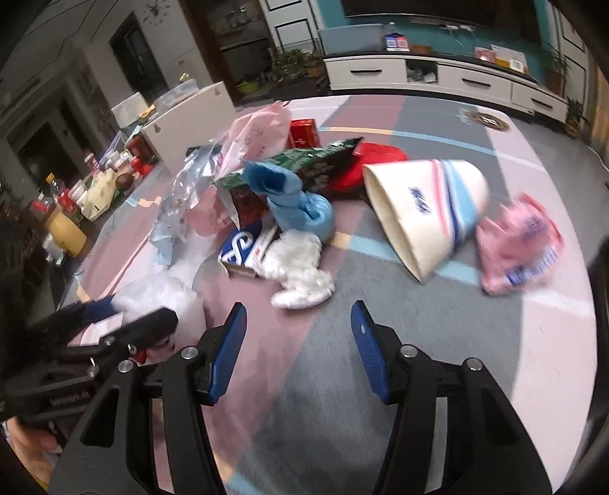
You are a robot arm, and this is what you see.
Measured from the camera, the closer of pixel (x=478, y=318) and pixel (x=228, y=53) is pixel (x=478, y=318).
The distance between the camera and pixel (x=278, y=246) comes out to 6.4 inches.
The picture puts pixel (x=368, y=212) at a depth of 8.0 inches.
